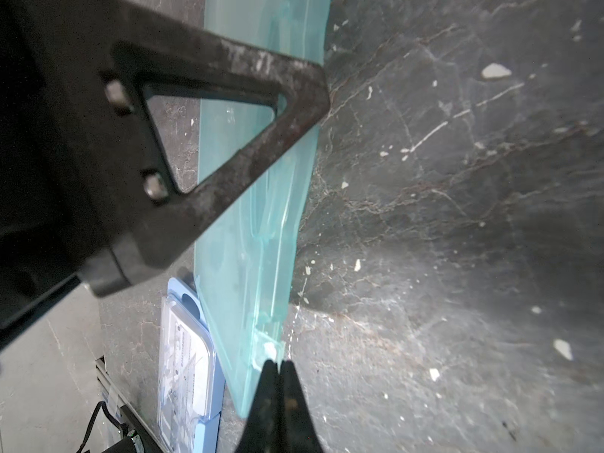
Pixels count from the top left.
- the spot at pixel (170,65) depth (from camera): 6.4 cm
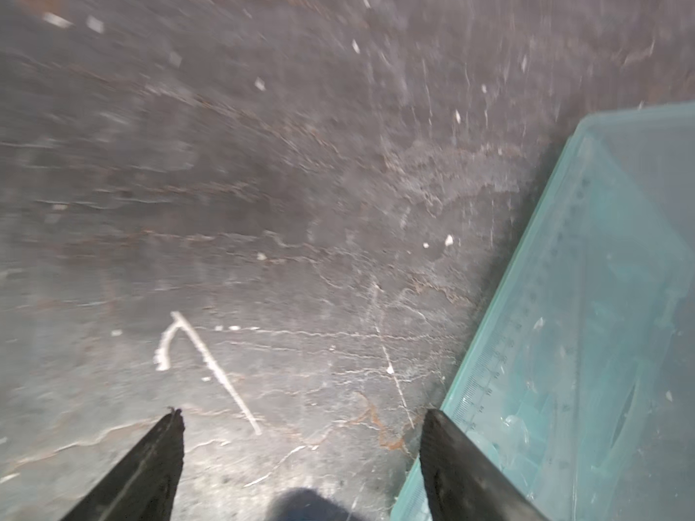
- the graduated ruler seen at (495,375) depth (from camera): 22.2 cm
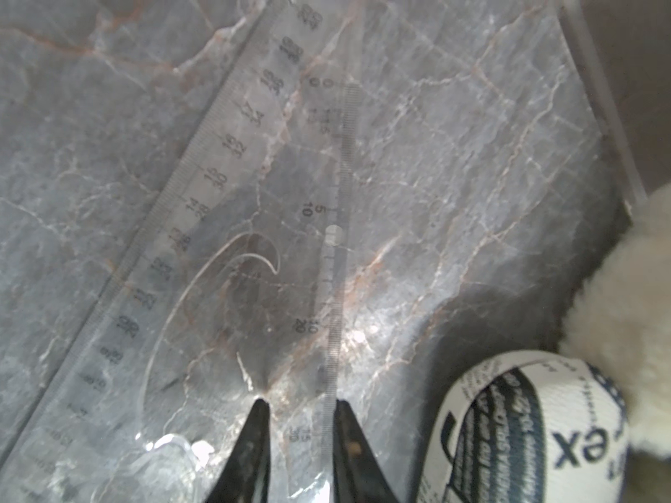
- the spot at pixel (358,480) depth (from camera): 6.2 cm
